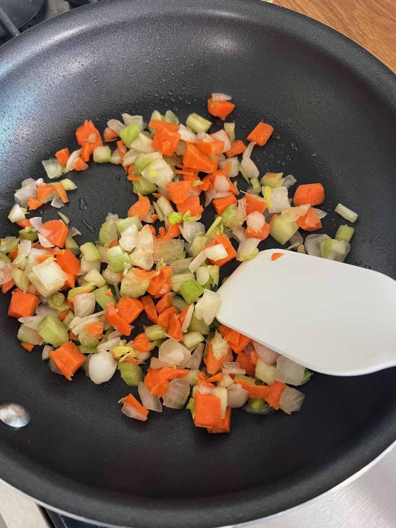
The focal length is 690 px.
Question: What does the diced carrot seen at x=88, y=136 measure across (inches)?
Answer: 0.6 in

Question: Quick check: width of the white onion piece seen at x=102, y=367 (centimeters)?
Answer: 1.5 cm

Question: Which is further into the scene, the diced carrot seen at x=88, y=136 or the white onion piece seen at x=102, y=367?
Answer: the diced carrot

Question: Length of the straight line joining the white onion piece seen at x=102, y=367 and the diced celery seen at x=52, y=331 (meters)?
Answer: 0.035 m

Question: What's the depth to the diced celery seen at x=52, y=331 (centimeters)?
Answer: 38.8 cm

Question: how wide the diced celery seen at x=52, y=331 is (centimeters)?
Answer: 1.5 cm

